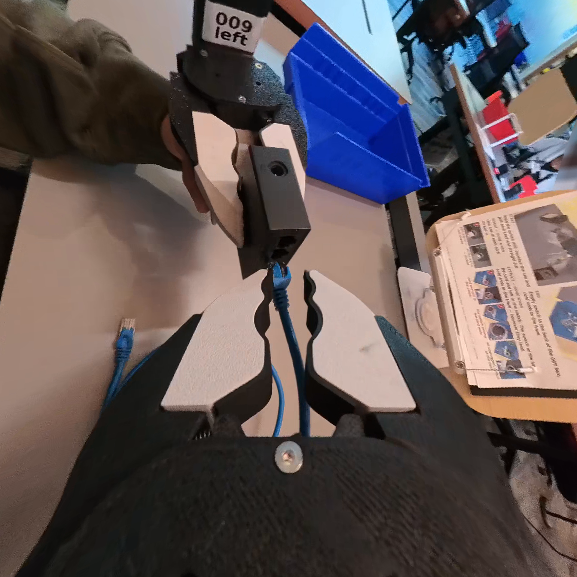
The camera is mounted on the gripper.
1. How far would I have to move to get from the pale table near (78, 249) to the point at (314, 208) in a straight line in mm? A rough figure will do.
335mm.
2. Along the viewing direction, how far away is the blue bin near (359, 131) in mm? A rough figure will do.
585mm.
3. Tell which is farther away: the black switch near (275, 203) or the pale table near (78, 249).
The pale table.
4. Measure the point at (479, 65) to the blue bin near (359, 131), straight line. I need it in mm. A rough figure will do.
4244mm.
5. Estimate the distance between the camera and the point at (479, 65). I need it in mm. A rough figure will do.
3127mm.
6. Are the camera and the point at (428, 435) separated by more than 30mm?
Yep.
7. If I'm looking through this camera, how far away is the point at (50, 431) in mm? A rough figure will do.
188mm.
